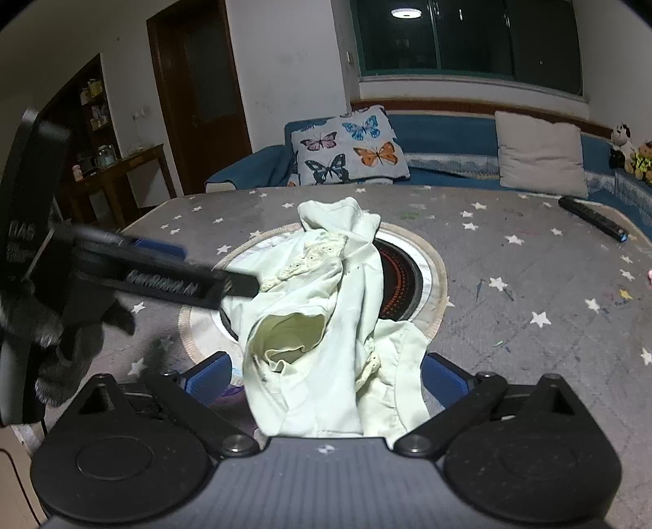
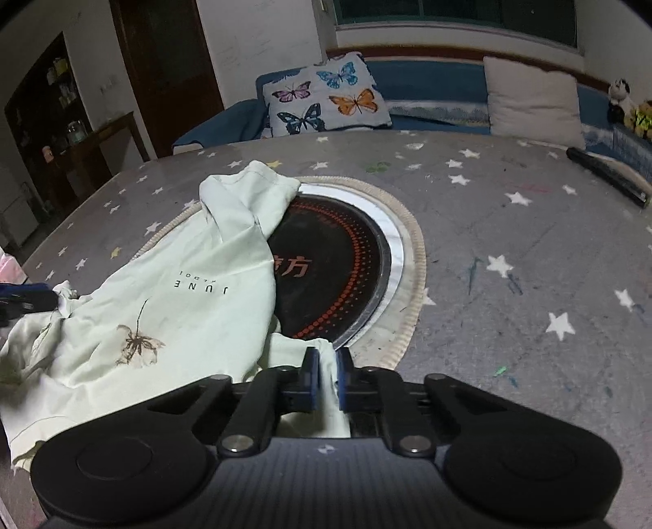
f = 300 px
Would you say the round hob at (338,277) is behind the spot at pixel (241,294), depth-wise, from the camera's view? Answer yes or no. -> yes
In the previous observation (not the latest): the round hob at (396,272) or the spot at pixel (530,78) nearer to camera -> round hob at (396,272)
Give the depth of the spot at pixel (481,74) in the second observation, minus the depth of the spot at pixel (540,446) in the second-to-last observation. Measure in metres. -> 1.16
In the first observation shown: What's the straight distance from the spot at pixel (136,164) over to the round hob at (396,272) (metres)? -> 2.64
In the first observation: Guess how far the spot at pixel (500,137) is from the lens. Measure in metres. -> 1.40
